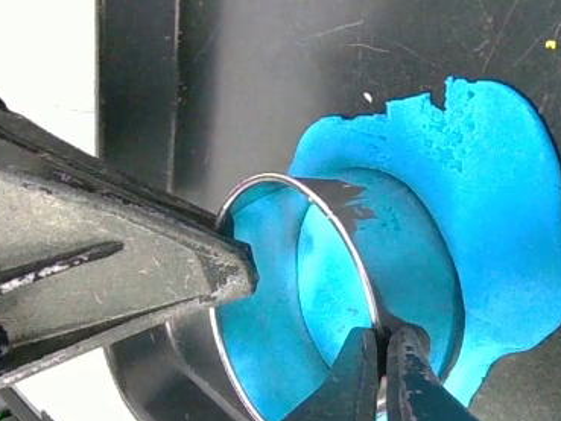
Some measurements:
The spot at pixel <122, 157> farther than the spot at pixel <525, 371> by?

4 inches.

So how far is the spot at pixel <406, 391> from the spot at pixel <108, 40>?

Roughly 7 inches in a straight line.

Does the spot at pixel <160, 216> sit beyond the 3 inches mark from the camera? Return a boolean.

True

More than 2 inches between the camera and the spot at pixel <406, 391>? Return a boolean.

True

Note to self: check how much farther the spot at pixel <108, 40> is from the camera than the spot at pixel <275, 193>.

Depth difference is 2 inches.

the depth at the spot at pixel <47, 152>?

The depth is 7 inches.

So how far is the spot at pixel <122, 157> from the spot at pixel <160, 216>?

Around 3 inches.

